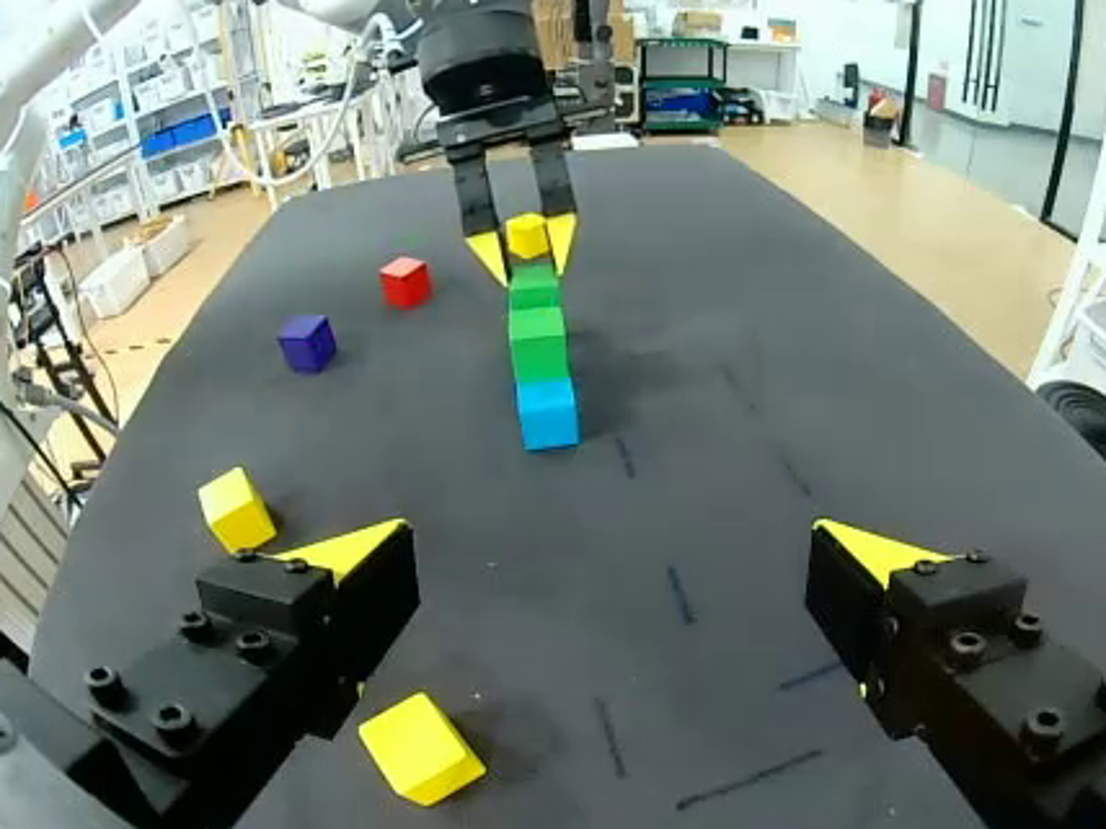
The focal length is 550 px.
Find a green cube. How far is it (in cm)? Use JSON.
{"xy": [538, 331], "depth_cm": 28.6}
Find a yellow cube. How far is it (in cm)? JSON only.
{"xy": [417, 745], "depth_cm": 13.2}
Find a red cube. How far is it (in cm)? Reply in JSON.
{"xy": [404, 280], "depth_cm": 41.0}
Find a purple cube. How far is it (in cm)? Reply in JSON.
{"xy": [308, 337], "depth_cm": 33.7}
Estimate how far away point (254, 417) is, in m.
0.308
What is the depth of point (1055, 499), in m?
0.241
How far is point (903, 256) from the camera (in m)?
2.264
